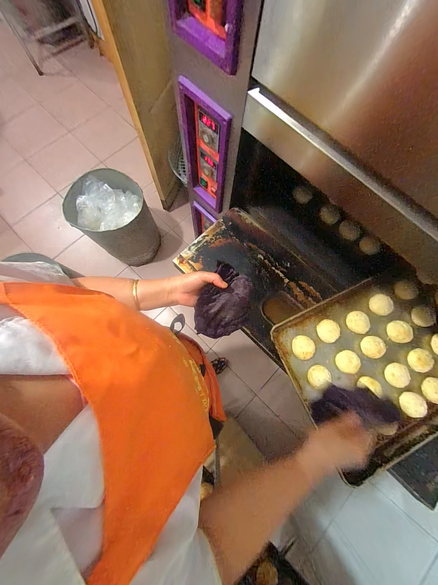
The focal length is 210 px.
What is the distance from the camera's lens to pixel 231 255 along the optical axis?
0.647 meters

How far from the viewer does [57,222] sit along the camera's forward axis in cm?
151.7

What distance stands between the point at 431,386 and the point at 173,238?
158.5 centimetres

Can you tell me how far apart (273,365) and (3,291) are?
1.409m

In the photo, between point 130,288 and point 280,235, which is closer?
point 130,288

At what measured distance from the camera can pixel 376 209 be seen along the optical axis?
0.608 m

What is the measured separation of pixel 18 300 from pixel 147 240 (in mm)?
1243

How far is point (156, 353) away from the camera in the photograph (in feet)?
0.853

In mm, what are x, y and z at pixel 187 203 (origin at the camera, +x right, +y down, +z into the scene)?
(-245, -682, 1610)

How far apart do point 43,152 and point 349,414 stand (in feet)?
8.047

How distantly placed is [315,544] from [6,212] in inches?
97.60

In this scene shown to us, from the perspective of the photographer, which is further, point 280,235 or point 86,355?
point 280,235

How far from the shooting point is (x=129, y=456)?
0.172m

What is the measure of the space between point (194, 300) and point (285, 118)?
35.6 cm

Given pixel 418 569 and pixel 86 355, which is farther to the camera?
pixel 418 569

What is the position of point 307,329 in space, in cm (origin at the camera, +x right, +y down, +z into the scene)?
(25.3, 10.7, 60.0)

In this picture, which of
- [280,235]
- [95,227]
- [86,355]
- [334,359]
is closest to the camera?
[86,355]

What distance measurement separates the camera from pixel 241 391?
4.563 ft

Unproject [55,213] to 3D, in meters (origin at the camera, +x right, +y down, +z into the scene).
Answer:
(-1.209, -0.583, 1.552)

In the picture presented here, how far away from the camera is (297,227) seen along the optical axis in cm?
67.6

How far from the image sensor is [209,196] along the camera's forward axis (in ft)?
2.402

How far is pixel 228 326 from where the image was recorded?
17.57 inches

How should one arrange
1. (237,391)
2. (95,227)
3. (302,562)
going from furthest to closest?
(237,391)
(95,227)
(302,562)
